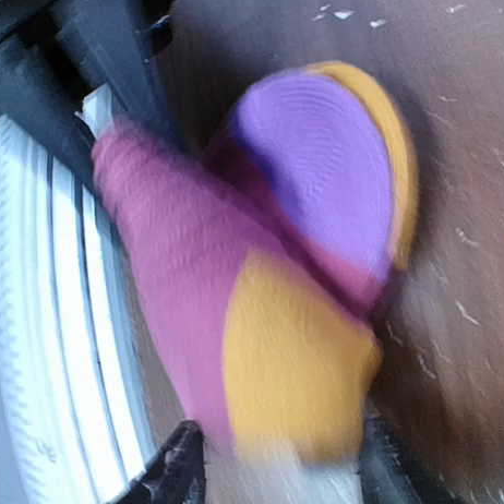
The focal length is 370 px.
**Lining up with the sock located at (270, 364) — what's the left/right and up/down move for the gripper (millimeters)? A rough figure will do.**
Translate 3mm to the left and 31mm up.

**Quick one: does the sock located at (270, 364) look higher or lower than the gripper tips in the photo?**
In the photo, the sock located at (270, 364) appears higher than the gripper tips.

